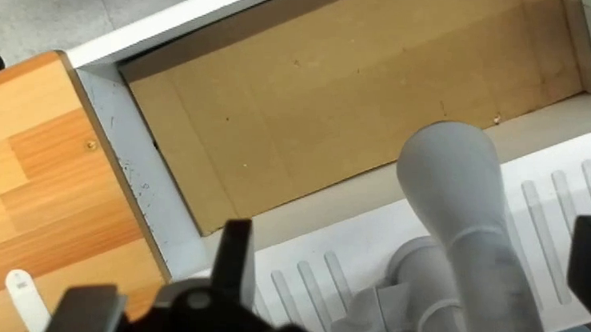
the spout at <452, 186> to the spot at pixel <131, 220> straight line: 0.26 meters
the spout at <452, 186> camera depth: 0.19 meters
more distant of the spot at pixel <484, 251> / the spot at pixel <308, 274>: The spot at pixel <308, 274>
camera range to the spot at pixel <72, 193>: 0.39 meters
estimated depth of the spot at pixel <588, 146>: 0.34 meters
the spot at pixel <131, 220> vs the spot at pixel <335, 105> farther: The spot at pixel <335, 105>
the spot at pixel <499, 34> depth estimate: 0.43 meters
